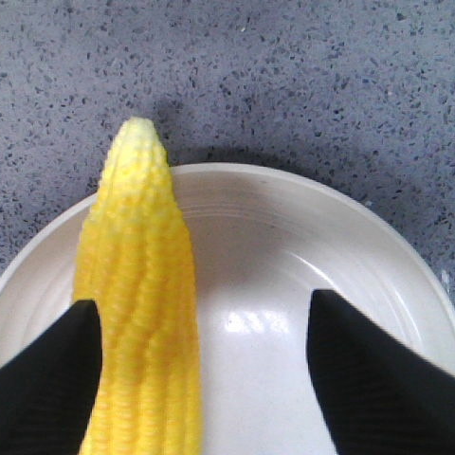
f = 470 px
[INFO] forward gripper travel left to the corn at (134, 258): 3 cm
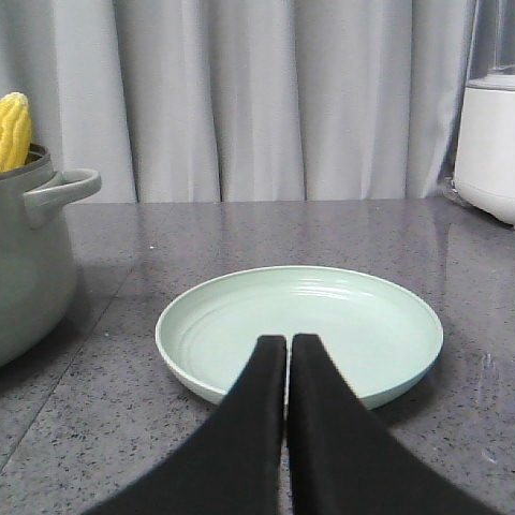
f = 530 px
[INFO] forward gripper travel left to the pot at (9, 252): 21 cm
